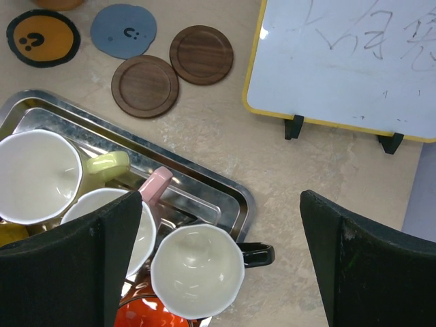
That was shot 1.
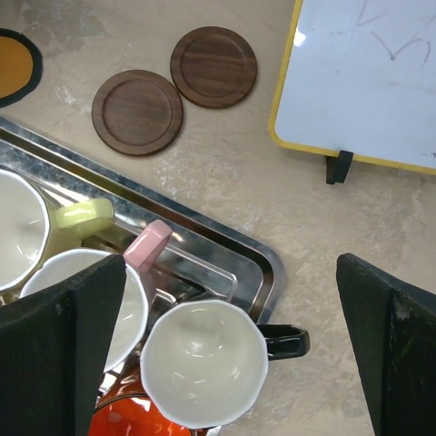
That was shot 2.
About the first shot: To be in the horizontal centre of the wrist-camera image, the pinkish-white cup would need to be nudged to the right.
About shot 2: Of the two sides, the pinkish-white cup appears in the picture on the left.
